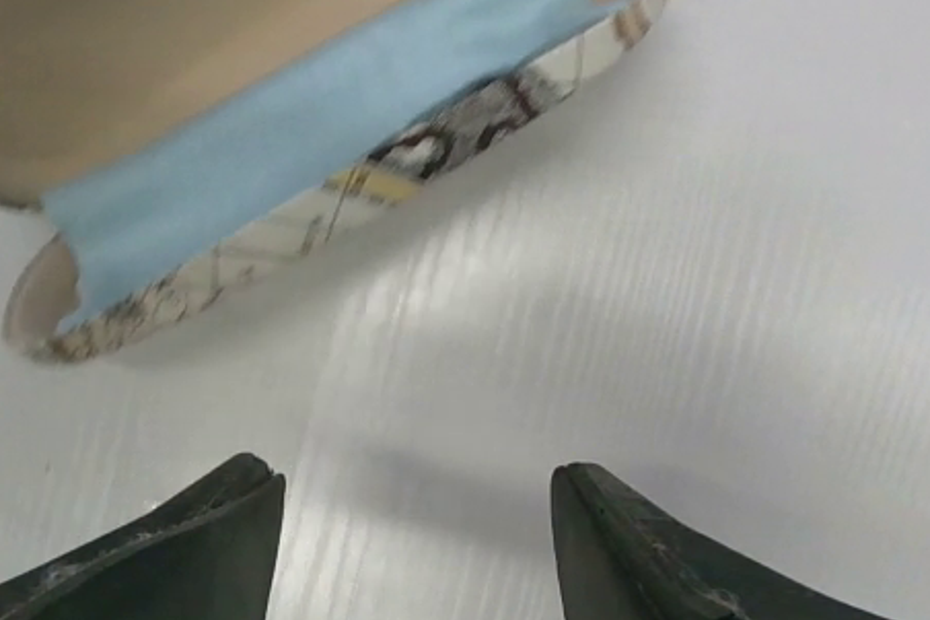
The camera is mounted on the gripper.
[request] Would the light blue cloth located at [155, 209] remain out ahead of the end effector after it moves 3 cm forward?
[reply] Yes
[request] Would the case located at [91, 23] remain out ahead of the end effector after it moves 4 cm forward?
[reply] Yes
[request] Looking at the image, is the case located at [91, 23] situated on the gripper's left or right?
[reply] Left
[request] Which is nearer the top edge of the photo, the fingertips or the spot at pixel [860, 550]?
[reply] The fingertips
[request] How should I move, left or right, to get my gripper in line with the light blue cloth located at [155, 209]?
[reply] Left
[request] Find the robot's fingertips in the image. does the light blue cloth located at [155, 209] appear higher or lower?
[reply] Higher
